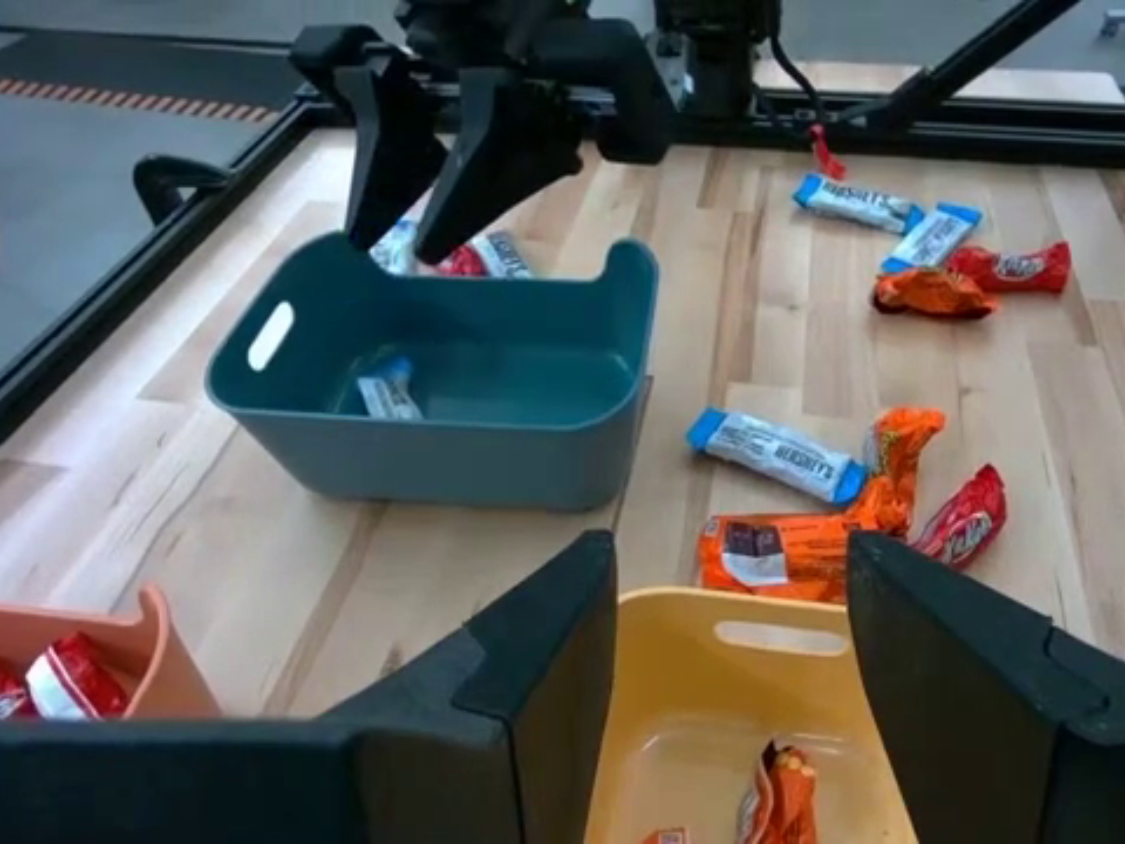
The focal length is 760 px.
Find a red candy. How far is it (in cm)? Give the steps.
Position in the image: (1004, 273)
Edge pixels: (948, 267), (1069, 267)
Size in the image = 1069 - 948 = 121 px
Actual size ≈ 7.7 cm
Depth = focal length · actual size / size in the image = 760 · 7.7 / 121 = 48.4 cm
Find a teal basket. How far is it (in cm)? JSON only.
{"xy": [526, 350], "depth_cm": 45.4}
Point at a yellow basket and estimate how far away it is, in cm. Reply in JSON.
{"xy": [734, 678], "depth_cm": 28.8}
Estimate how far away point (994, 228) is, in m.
0.54
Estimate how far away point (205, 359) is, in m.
0.47
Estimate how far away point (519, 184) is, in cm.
32.2
